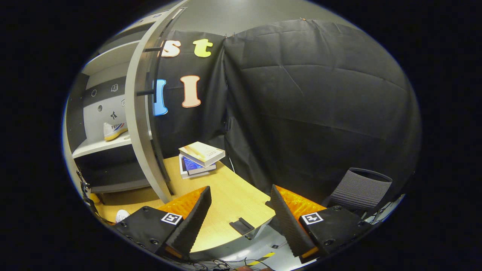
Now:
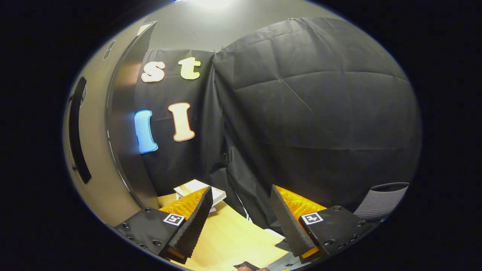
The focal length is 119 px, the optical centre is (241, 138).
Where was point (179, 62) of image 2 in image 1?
[193, 42]
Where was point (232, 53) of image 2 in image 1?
[242, 39]
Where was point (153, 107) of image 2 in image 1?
[167, 77]
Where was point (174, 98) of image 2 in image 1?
[186, 71]
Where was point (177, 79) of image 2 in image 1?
[190, 56]
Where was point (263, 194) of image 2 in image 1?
[254, 164]
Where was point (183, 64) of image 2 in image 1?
[197, 44]
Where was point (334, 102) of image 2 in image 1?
[320, 88]
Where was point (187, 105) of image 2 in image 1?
[197, 78]
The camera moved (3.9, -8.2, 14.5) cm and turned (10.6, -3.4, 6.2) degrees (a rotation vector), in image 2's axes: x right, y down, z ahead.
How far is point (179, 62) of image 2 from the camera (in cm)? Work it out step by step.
In image 1: (193, 42)
Lens distortion: too large to triangulate
Depth: about 72.1 cm
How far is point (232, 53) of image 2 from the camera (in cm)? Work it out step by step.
In image 1: (242, 39)
Lens distortion: too large to triangulate
Depth: about 72.1 cm
